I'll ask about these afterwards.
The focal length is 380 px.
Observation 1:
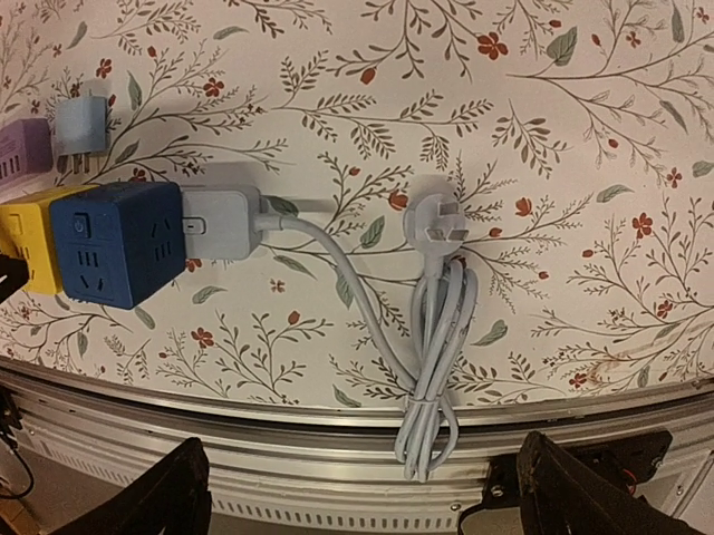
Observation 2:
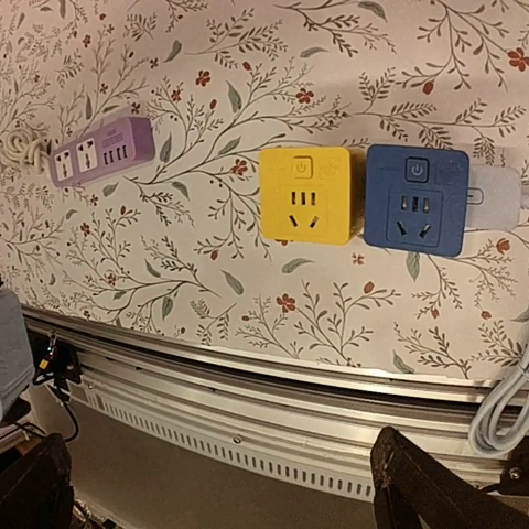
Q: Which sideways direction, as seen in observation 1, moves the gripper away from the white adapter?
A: right
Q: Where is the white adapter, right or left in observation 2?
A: right
